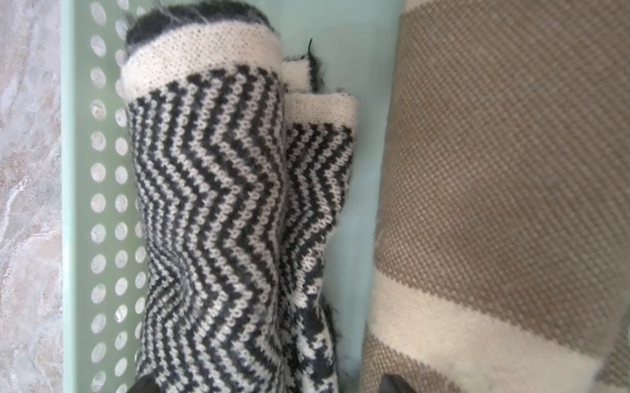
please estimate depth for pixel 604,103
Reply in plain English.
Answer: About 4.6 in from the camera.
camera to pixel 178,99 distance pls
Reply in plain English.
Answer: The depth is 4.4 in.
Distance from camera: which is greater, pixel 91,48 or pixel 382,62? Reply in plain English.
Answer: It's pixel 382,62.
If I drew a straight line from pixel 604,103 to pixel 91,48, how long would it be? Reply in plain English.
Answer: Best guess: 8.2 in.
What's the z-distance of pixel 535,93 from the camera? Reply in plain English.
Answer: Close to 4.7 in.
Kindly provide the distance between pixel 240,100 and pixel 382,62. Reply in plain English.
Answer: My estimate is 4.5 in.
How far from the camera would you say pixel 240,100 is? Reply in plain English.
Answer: 4.6 in or so.
